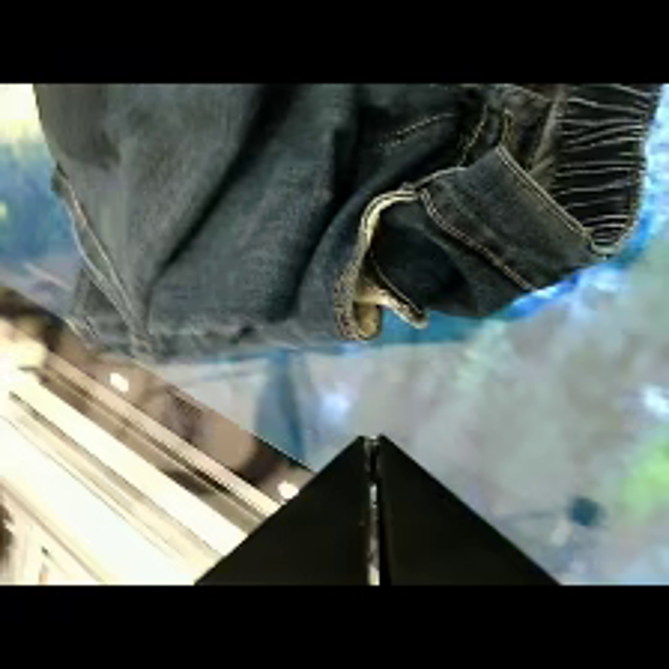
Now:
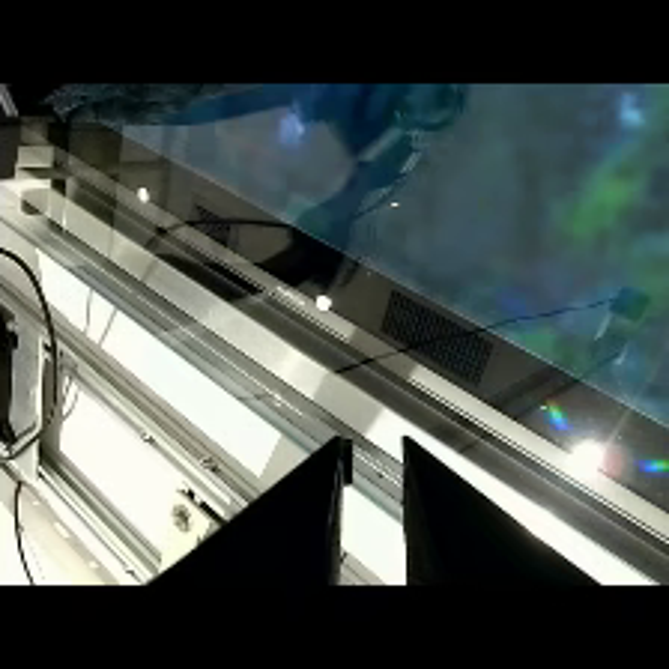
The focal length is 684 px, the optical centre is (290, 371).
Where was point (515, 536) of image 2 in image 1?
on the gripper
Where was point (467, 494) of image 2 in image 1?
on the gripper
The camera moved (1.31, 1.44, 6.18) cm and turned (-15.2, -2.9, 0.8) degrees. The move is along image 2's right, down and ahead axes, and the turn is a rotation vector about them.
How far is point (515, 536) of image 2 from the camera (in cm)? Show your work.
In image 1: it moves with the camera, so can't triangulate
Depth ≈ 11.2 cm
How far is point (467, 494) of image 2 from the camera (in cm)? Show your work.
In image 1: it moves with the camera, so can't triangulate
Depth ≈ 12.9 cm
